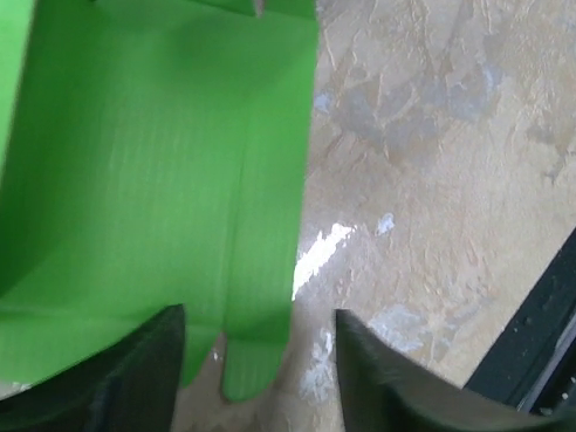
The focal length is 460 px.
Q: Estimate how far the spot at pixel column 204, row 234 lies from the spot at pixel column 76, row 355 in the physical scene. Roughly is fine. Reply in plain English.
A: The spot at pixel column 76, row 355 and the spot at pixel column 204, row 234 are 6 cm apart.
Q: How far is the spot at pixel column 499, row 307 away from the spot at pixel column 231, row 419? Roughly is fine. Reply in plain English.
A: A string stretched from the spot at pixel column 499, row 307 to the spot at pixel column 231, row 419 would measure 12 cm.
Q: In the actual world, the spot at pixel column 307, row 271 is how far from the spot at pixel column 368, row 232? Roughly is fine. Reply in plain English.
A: The direct distance between the spot at pixel column 307, row 271 and the spot at pixel column 368, row 232 works out to 3 cm.
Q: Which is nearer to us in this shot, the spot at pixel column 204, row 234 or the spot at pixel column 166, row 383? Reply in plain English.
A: Between the spot at pixel column 204, row 234 and the spot at pixel column 166, row 383, the one closer to the camera is the spot at pixel column 166, row 383.
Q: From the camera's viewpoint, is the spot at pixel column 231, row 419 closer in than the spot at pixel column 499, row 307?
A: Yep
